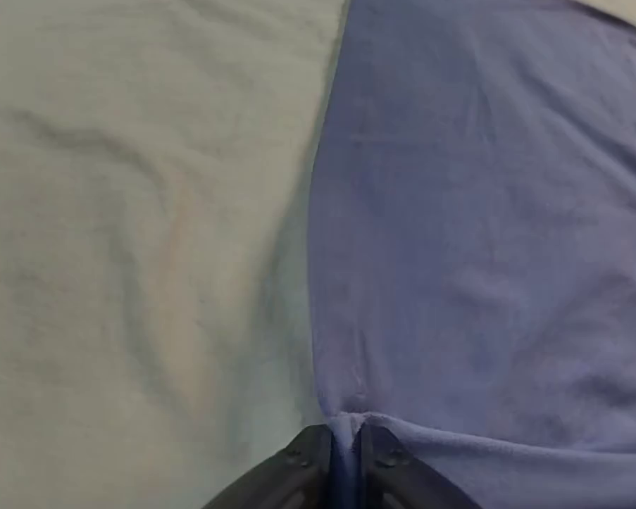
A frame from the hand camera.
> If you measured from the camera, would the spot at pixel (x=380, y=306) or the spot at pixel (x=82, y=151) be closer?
spot at pixel (x=380, y=306)
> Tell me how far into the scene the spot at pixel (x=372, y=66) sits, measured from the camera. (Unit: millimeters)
235
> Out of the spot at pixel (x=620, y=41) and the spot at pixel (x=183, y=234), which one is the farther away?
spot at pixel (x=620, y=41)
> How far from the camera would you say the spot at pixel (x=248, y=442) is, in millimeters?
134
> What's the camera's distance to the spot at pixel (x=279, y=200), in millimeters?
183
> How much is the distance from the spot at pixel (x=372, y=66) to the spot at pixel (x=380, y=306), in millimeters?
159
